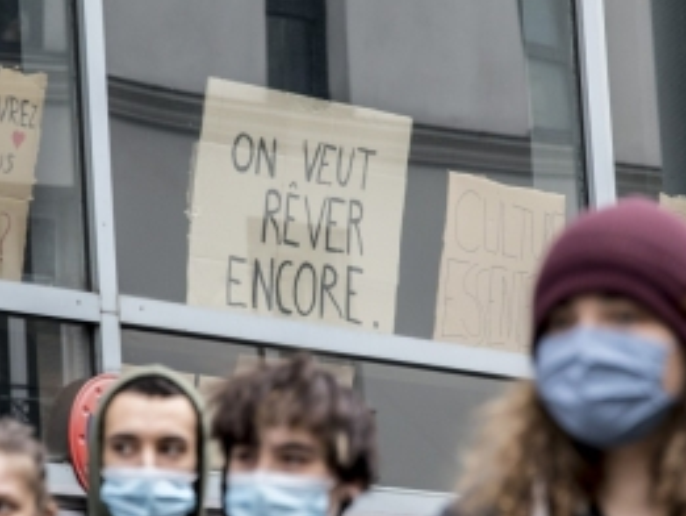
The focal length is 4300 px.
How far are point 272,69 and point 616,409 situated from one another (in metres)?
8.86

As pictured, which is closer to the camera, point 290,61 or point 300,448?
point 300,448

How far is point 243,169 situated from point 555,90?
2520 millimetres

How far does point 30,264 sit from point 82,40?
2.74ft

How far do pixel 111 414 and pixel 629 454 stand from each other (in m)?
3.61

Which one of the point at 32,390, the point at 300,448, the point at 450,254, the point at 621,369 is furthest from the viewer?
the point at 450,254

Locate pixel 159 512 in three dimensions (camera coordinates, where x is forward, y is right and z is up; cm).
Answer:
(904, -39, -53)

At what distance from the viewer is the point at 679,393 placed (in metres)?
5.63

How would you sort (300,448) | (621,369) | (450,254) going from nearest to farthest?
(621,369) < (300,448) < (450,254)

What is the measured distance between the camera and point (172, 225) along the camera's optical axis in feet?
44.5

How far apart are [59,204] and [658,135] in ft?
15.1

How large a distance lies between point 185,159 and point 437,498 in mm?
1708

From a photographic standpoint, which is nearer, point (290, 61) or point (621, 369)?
point (621, 369)

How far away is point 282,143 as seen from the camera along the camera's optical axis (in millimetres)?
14279

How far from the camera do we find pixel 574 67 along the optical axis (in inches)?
646

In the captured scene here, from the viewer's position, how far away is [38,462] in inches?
332

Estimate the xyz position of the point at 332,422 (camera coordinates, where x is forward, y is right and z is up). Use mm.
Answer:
(7982, -19, -305)

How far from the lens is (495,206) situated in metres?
15.7

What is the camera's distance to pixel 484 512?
18.8ft

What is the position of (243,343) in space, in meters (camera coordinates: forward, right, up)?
(13.78, -0.32, -0.27)

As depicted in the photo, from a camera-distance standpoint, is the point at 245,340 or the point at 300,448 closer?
the point at 300,448

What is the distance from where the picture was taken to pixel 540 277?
5716mm

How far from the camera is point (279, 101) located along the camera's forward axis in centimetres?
1432
